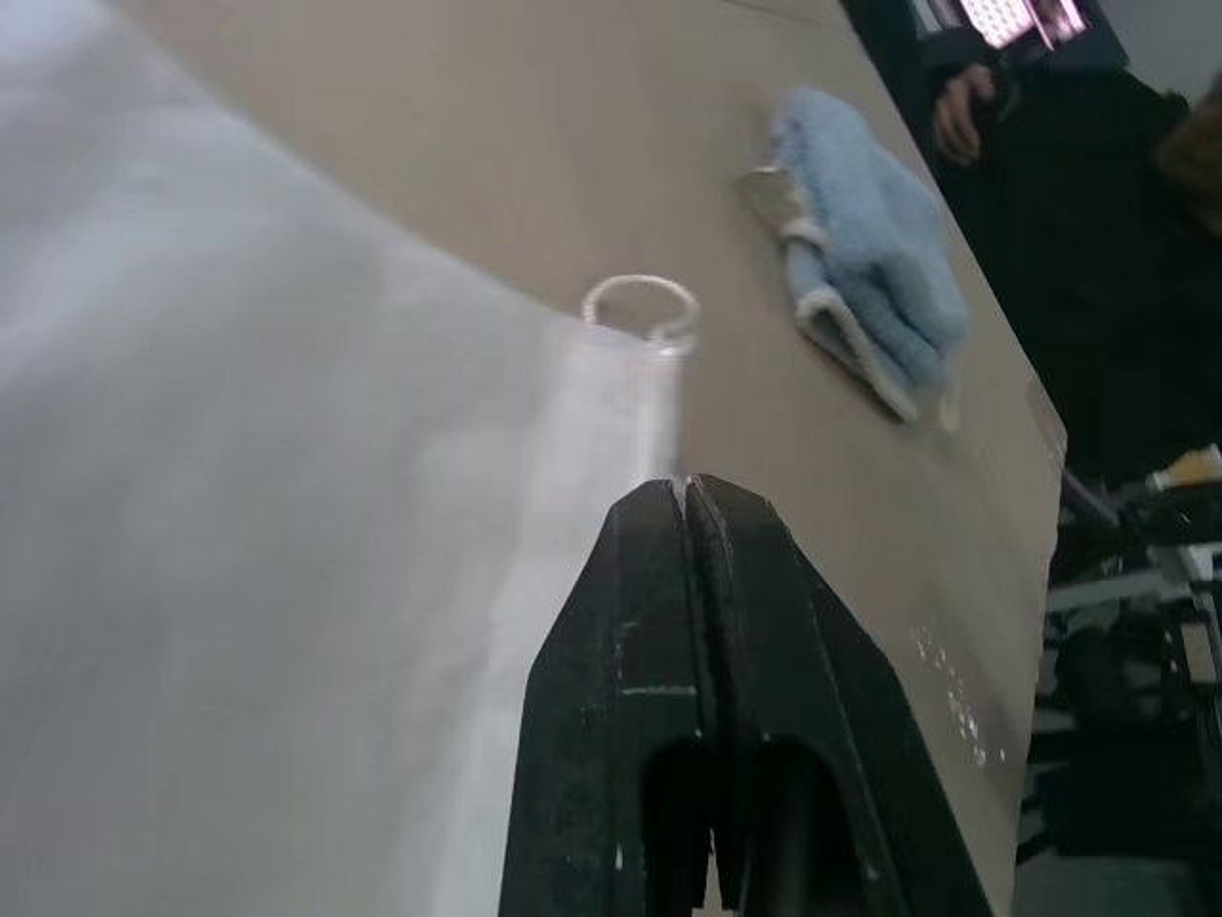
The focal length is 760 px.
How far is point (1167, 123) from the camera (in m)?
0.889
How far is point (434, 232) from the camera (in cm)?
18.9
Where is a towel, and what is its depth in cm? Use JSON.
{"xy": [854, 220], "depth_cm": 32.0}
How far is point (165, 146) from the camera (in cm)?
14.2
